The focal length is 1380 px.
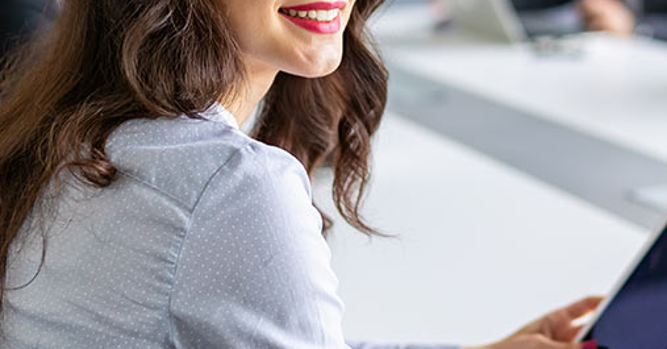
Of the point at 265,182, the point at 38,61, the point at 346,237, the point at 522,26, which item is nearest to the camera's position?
the point at 265,182

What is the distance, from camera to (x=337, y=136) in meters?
1.60

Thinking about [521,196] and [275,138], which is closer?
[275,138]

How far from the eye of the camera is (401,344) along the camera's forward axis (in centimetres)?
163

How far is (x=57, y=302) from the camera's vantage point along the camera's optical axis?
4.01 feet

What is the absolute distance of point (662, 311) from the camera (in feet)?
4.89

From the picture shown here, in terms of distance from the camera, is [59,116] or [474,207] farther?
[474,207]

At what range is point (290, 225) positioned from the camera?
3.84ft

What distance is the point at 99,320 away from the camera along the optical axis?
1197mm

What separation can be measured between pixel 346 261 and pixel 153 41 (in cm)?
92

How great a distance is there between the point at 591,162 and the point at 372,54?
1130mm

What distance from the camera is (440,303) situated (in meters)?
1.93

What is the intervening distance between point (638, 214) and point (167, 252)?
4.22 ft

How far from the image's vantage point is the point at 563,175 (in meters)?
2.53

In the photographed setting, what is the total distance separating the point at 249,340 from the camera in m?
1.14

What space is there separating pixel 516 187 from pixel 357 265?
0.48m

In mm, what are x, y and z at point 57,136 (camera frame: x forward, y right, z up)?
(1260, -246, 34)

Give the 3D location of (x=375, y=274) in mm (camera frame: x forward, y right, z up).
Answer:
(2067, 64, -150)

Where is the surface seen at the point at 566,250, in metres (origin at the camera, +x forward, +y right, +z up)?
(2.11, 0.36, -0.12)

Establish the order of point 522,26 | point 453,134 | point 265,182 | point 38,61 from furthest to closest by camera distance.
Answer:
1. point 522,26
2. point 453,134
3. point 38,61
4. point 265,182

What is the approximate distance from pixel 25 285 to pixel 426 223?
1.12 metres

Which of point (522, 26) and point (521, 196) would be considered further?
point (522, 26)

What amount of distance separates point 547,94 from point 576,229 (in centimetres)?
103
